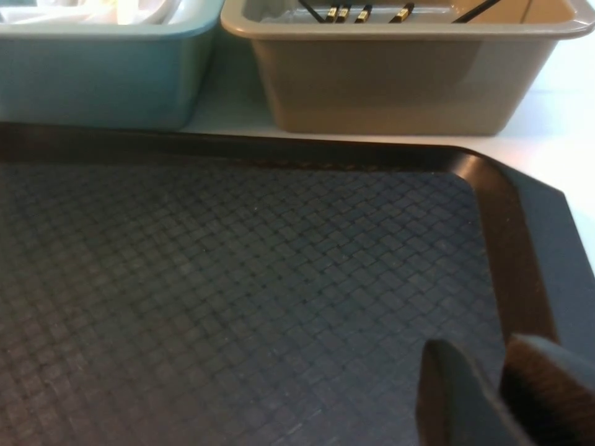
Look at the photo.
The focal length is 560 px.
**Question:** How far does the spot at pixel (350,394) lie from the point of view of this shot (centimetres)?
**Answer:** 25.8

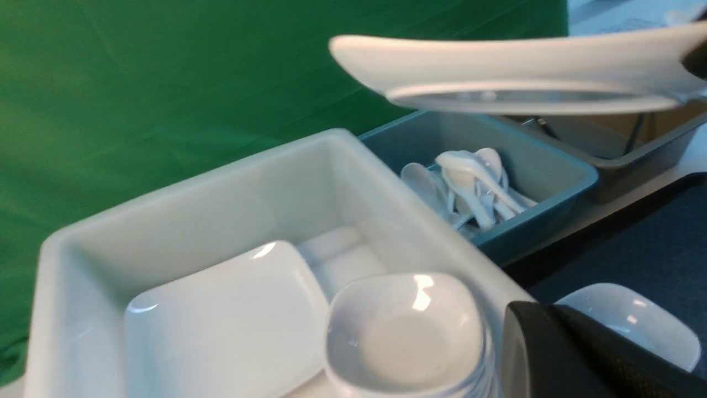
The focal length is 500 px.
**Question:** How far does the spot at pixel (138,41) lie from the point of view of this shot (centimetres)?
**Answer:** 57.5

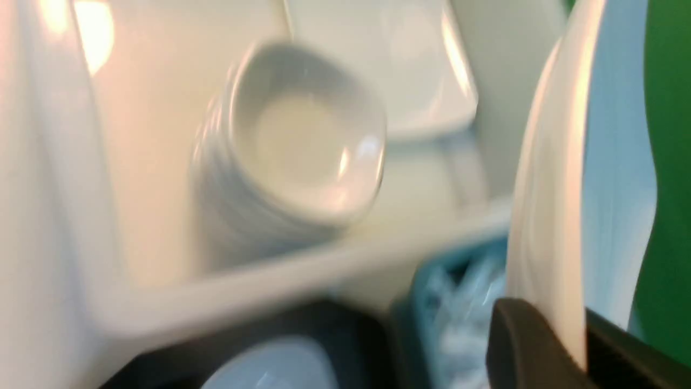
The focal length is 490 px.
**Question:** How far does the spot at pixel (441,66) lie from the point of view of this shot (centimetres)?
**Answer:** 60.9

